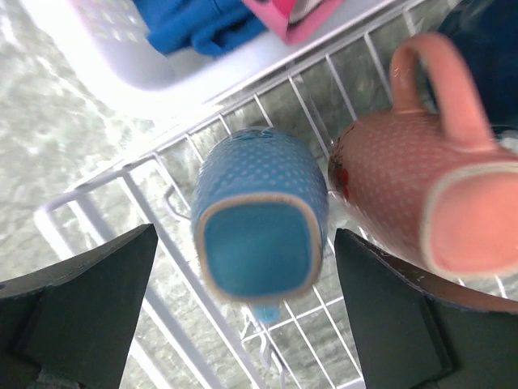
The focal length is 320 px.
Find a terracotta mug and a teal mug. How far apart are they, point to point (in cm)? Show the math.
Terracotta mug: at (413, 186), depth: about 12.7 cm
Teal mug: at (259, 220), depth: about 12.3 cm
Difference across the image: about 6.3 cm
Depth difference = 12.7 - 12.3 = 0.4 cm
Straight-line distance = sqrt(difference across the image^2 + depth difference^2) = sqrt(6.3^2 + 0.4^2) = 6.3 cm
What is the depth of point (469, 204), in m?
0.12
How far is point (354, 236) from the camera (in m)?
0.13
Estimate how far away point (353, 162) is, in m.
0.18
